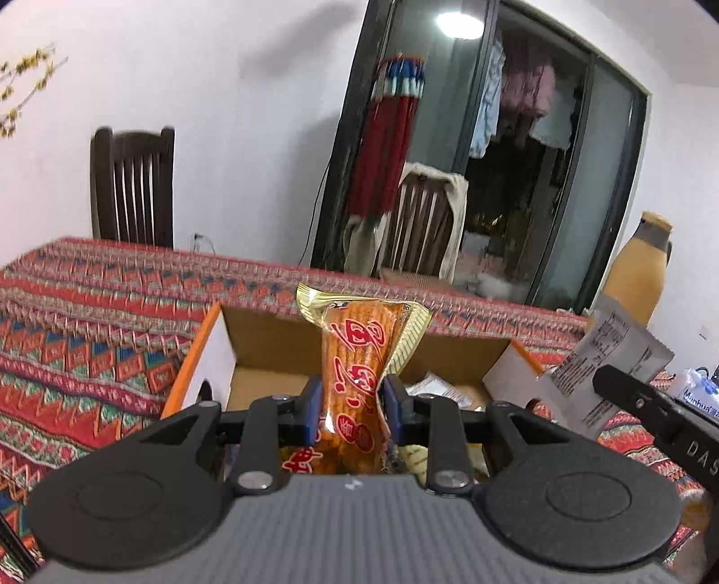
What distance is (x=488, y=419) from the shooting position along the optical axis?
90mm

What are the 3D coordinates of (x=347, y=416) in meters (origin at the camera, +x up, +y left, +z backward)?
(-0.049, 0.003, -0.136)

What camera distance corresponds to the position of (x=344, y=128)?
156.6 cm

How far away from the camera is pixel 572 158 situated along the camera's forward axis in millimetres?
1911

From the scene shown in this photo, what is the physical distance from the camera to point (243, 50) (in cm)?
133.2

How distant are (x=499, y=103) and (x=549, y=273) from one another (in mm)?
1443

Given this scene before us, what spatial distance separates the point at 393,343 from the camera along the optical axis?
0.552 feet

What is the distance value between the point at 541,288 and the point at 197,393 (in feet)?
8.835

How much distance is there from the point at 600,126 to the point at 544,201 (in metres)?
1.464

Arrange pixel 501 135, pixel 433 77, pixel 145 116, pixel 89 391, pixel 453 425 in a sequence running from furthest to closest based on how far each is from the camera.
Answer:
pixel 501 135 > pixel 433 77 > pixel 145 116 > pixel 89 391 > pixel 453 425

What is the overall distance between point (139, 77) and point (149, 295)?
68.8cm

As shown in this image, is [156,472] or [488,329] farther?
[488,329]

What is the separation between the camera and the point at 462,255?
358.2cm

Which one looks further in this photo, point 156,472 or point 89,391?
point 89,391

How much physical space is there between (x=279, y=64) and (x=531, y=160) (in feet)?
9.957

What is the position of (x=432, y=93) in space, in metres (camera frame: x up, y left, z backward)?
(1.243, -0.468, -1.714)

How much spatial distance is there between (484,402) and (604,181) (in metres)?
2.675

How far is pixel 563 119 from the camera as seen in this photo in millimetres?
2201

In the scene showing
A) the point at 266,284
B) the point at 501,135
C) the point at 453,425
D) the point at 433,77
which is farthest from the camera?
the point at 501,135

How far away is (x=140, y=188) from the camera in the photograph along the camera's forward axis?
783 millimetres

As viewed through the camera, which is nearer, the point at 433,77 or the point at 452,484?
the point at 452,484

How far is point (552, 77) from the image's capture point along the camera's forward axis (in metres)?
1.970

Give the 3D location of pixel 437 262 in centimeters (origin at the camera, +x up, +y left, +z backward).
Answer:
(18.9, -41.9, -167.8)
